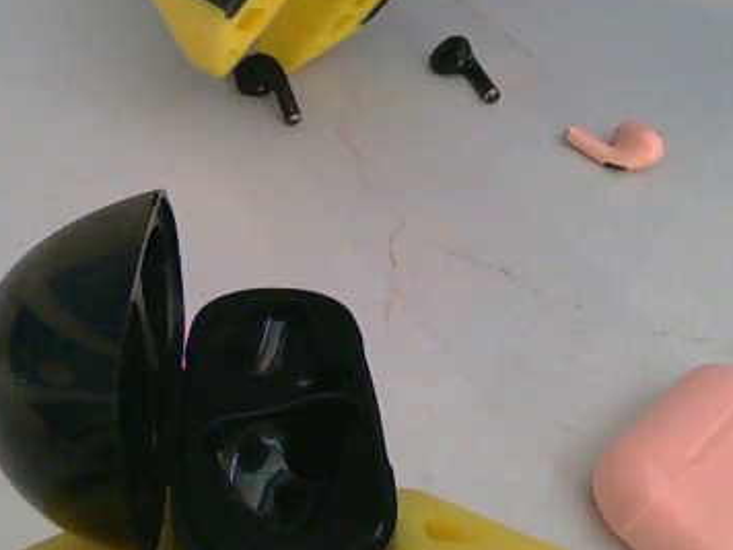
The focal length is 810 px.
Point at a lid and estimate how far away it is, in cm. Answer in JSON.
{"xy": [79, 332], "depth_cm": 6.6}
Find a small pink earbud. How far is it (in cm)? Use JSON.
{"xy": [637, 145], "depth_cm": 27.8}
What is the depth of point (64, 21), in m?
0.309
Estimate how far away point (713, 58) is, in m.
0.344
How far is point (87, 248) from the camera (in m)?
0.075
